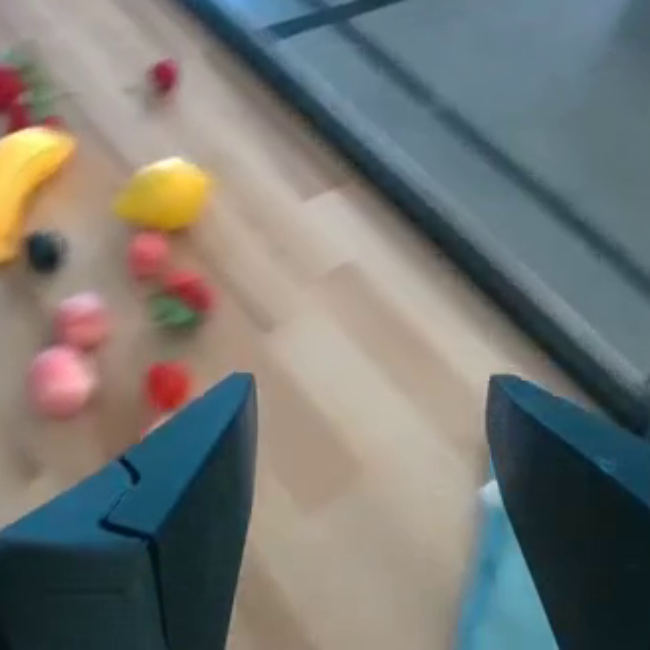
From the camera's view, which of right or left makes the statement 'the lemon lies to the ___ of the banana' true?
right

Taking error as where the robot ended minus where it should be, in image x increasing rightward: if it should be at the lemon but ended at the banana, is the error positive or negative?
negative

